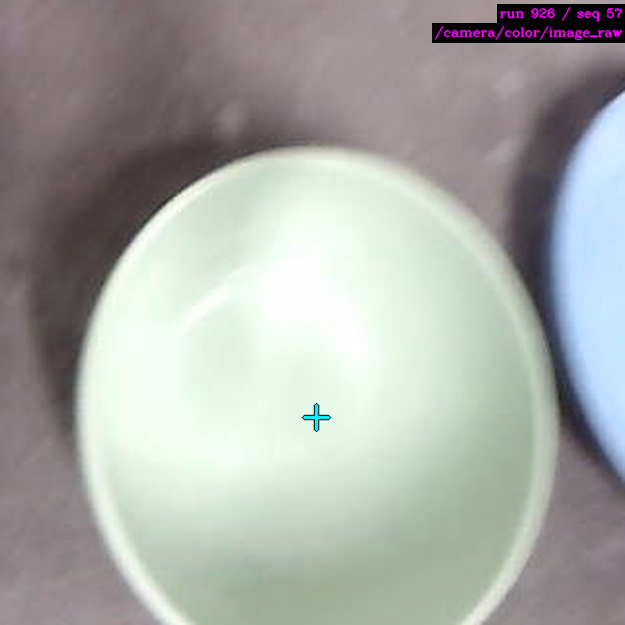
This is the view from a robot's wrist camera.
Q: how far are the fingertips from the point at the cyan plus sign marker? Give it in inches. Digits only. 6.2
